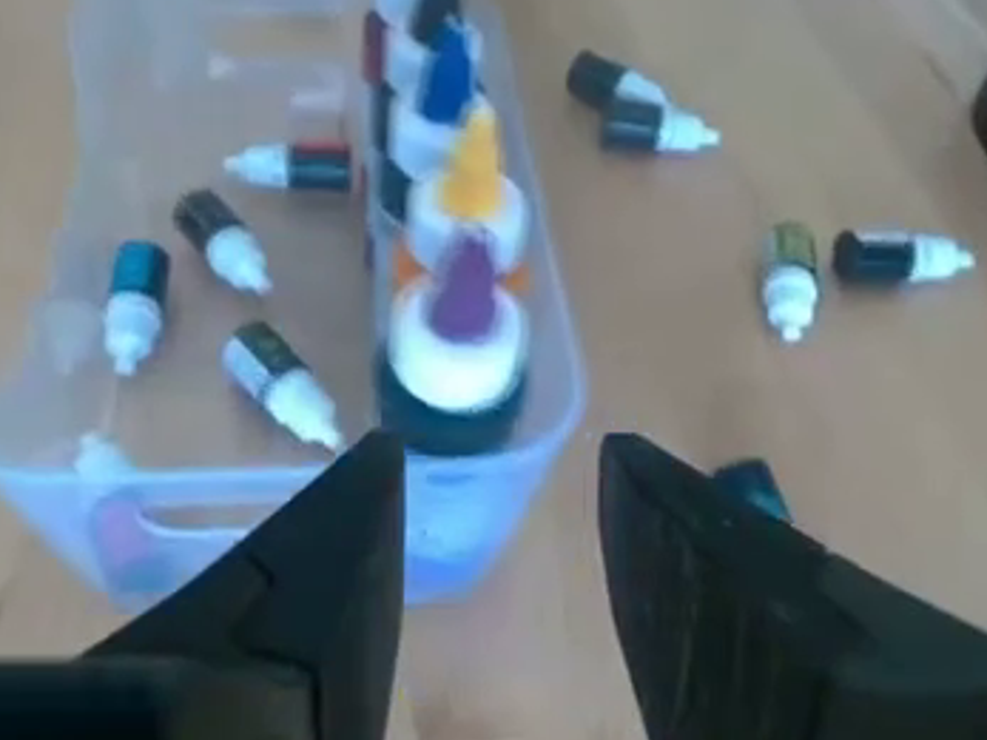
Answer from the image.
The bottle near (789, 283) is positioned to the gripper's right.
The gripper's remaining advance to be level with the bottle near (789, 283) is 21 centimeters.
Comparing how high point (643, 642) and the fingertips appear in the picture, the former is lower.
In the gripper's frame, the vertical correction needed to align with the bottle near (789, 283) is 4 centimeters down.
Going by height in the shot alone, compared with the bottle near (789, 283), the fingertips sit lower.
